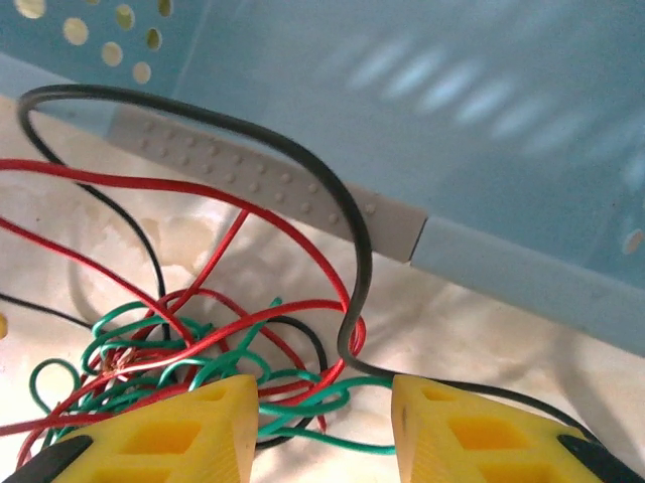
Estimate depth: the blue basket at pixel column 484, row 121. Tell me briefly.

Roughly 15.0 centimetres from the viewpoint.

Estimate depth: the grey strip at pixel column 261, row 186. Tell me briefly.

Roughly 8.5 centimetres from the viewpoint.

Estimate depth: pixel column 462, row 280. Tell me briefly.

Roughly 7.4 centimetres from the viewpoint.

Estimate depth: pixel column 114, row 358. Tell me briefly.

Roughly 16.9 centimetres from the viewpoint.

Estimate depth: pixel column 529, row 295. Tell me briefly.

Roughly 7.1 centimetres from the viewpoint.

